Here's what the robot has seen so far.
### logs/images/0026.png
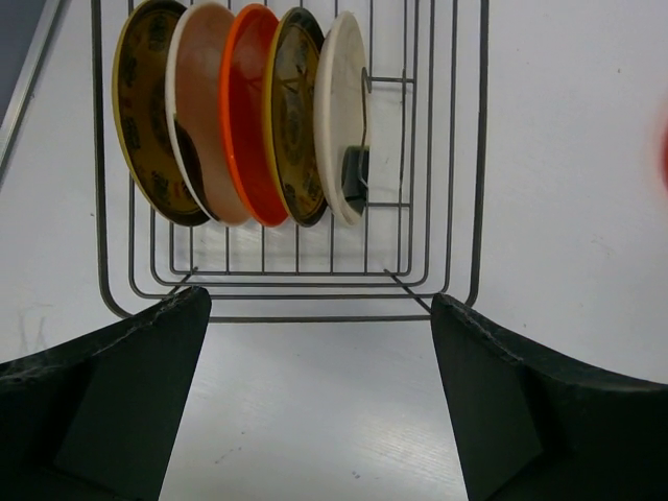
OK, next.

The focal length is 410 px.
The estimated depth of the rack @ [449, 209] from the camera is 0.392 m.
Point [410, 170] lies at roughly 0.386 m from the camera.
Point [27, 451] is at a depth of 0.065 m.
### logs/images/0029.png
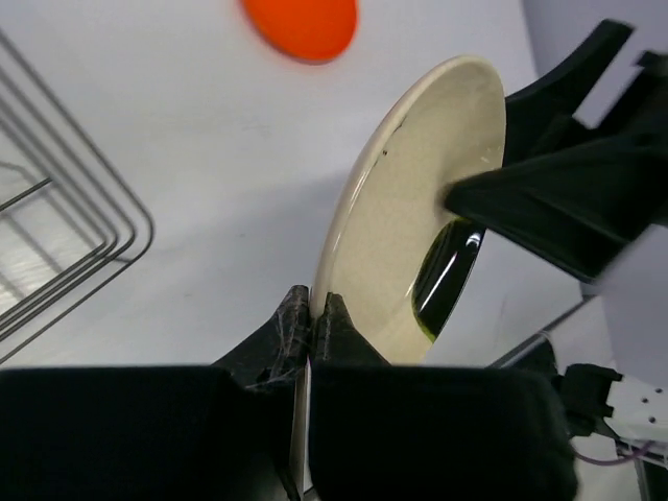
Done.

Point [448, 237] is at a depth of 0.223 m.
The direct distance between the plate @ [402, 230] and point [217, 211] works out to 0.256 m.
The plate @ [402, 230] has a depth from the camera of 0.193 m.
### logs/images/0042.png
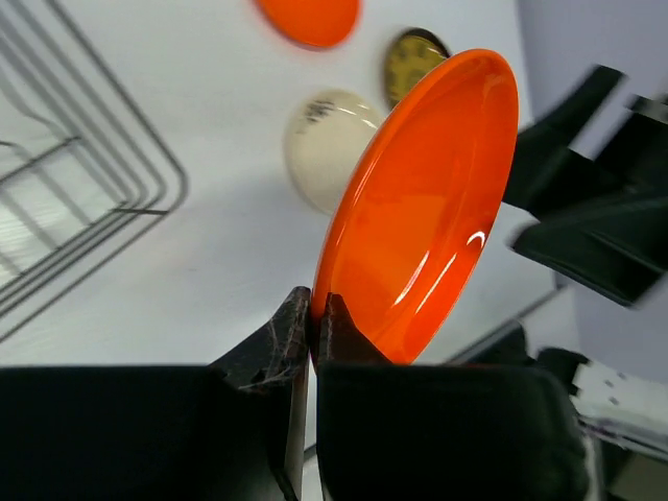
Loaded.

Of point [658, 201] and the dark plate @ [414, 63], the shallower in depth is point [658, 201].
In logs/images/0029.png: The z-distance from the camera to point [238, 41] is 0.423 m.
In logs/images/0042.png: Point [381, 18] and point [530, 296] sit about 0.542 m from each other.
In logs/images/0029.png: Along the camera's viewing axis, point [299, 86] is 0.458 m out.
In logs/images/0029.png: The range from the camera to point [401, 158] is 0.167 m.
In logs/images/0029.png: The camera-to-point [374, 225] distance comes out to 0.172 m.
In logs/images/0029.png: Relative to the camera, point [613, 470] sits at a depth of 0.783 m.
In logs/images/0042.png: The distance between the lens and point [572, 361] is 0.561 m.
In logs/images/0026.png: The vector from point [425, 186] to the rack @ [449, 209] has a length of 0.032 m.
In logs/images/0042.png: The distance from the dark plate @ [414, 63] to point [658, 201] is 0.447 m.
